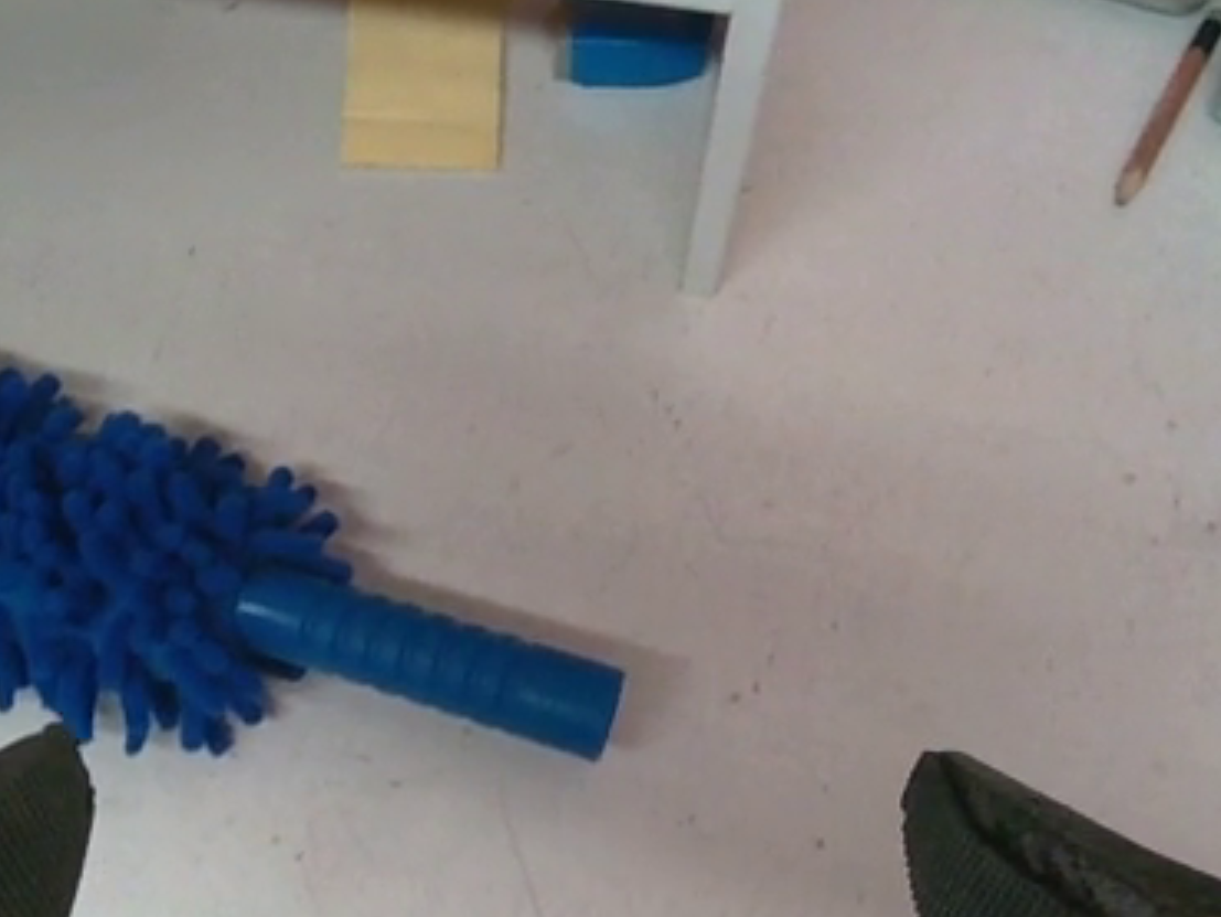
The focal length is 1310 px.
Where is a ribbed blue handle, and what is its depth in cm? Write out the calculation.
Location: (531, 690)
Edges: (239, 600), (612, 716)
Span in pixels = √((612 − 239)² + (716 − 600)²) = 391 px
Real span ≈ 10.0 cm
Distance from the camera = focal length × real span ÷ span in pixels = 1310 × 10.0 ÷ 391 = 33.5 cm
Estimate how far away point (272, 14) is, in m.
0.440
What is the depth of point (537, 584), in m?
0.370
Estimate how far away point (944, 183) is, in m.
0.411
